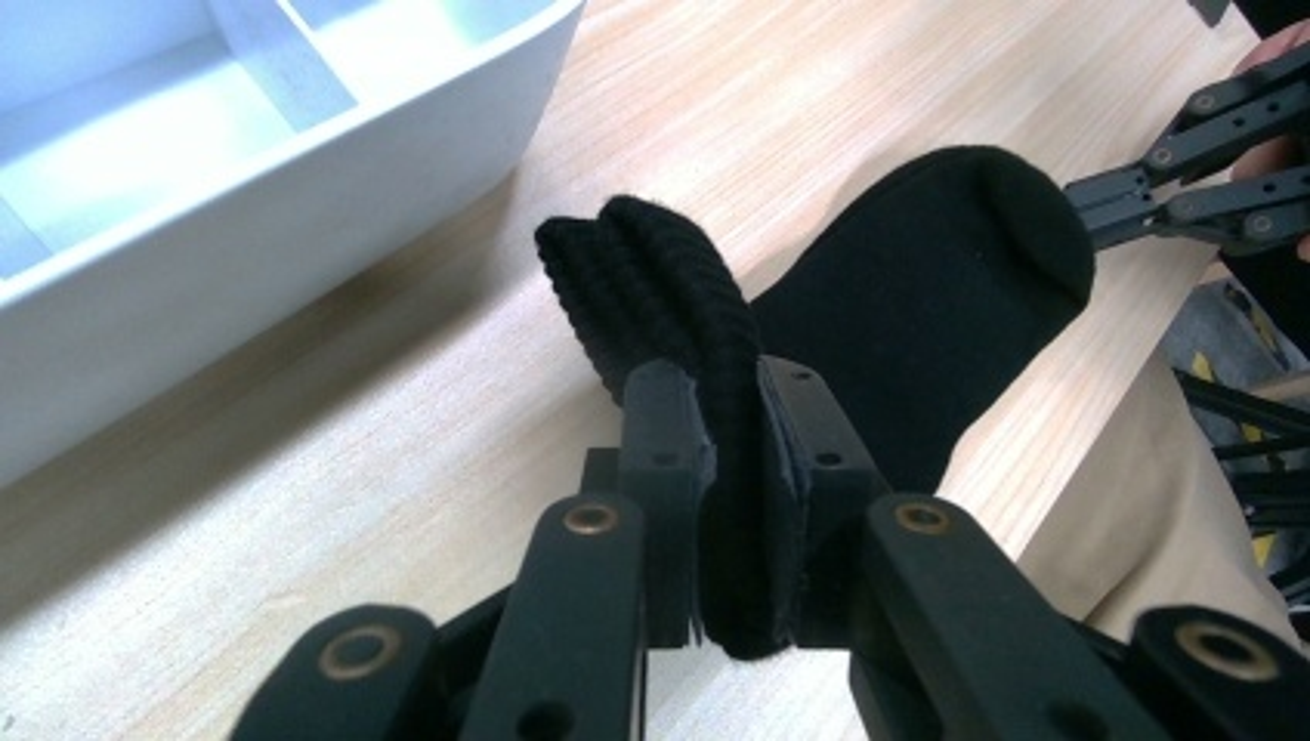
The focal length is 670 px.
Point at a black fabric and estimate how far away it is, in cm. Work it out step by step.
Location: (940, 285)
Edges: (843, 211), (1016, 375)
Apparent size = √((1016 - 843)² + (375 - 211)²) = 238 px
Actual size ≈ 8.4 cm
Distance = focal length × actual size / apparent size = 670 × 8.4 / 238 = 23.6 cm
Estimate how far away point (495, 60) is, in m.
0.110
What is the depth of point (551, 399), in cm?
18.4
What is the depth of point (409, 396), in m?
0.171
